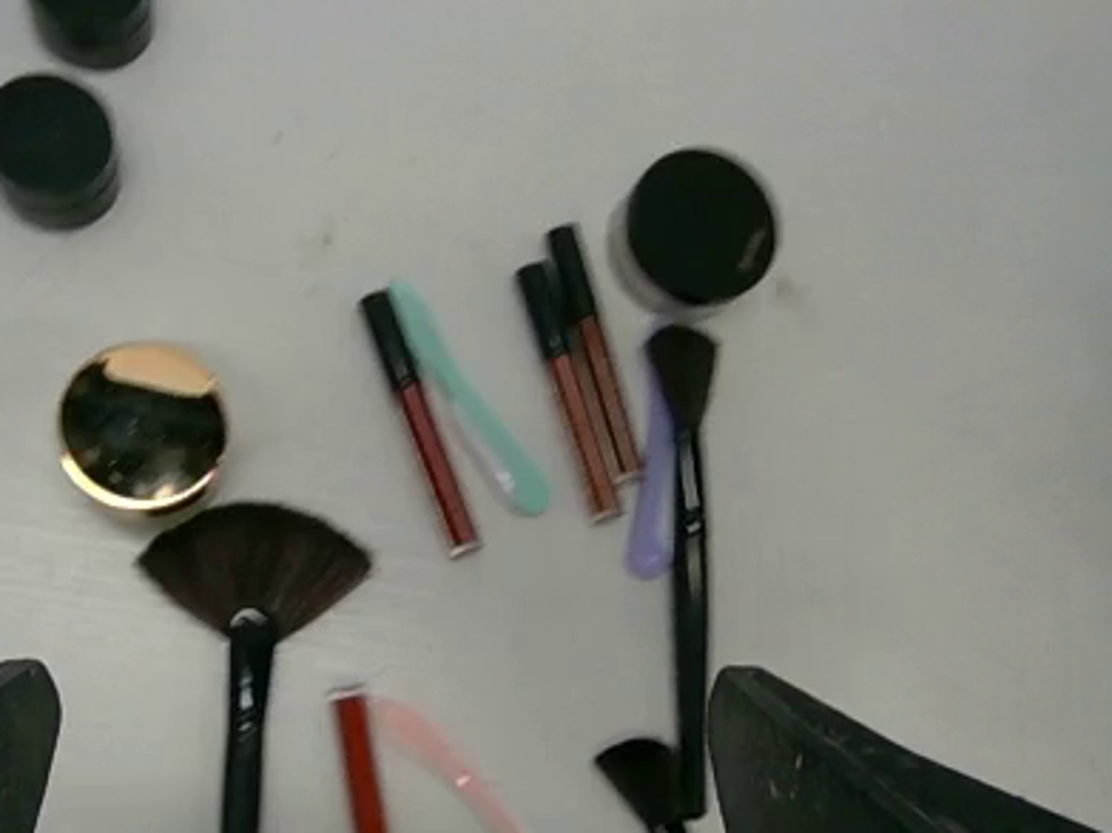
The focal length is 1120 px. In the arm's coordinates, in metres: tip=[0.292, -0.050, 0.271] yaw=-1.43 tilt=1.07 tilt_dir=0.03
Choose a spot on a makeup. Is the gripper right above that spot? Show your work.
Makeup: pixel (237, 712)
Spot straight below the gripper: (259, 727)
Error right in the picture ≈ -0.007 m
Error up in the picture ≈ 0.005 m
Picture right, in the arm's axes = (cos(yaw), sin(yaw)) = (cos(-1.43), sin(-1.43)) = (0.140, -0.990)
Picture up, in the arm's axes = (-sin(yaw), cos(yaw)) = (0.990, 0.140)
Move = error right × picture right + error up × picture up = -0.007 × (0.140, -0.990) + 0.005 × (0.990, 0.140) = (0.004, 0.008) m
Target = tip + move = (0.292, -0.050) + (0.004, 0.008) = (0.296, -0.042) m
Length of the move = √(0.004² + 0.008²) = 0.009 m
Lined up (within 0.02 m)? 0.009 < 0.02, so yes
